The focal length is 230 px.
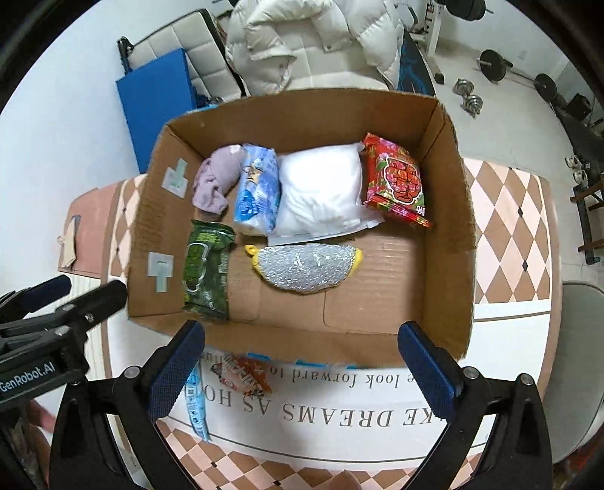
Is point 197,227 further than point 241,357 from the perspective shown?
Yes

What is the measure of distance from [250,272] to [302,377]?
0.482ft

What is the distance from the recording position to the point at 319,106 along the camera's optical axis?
21.0 cm

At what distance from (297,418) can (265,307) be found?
0.526 ft

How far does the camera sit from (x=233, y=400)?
0.274 m

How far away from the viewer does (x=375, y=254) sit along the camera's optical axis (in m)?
0.260

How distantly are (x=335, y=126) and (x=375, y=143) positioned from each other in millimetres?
51

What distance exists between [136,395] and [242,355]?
0.118 meters

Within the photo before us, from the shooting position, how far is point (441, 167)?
0.639 ft

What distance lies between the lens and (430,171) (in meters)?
0.223

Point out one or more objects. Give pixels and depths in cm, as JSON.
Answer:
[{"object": "red packet", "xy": [398, 179], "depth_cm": 21.5}, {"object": "silver scrubber", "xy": [308, 268], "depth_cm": 23.4}, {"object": "green wipes pack", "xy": [206, 270], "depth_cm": 24.4}, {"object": "blue pack", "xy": [259, 189], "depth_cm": 24.2}, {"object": "lilac cloth", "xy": [215, 181], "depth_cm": 26.8}, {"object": "snack packet", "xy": [245, 373], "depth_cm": 22.1}]

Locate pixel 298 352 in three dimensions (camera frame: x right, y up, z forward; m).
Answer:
(-0.002, -0.078, 0.174)

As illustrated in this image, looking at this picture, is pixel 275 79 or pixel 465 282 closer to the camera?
pixel 465 282

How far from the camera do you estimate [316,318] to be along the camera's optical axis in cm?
26.3

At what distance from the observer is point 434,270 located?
21.8 centimetres

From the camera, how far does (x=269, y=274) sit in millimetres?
246

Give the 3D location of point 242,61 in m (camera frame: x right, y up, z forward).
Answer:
(-0.192, 0.640, 0.554)

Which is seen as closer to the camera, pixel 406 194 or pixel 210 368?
pixel 406 194
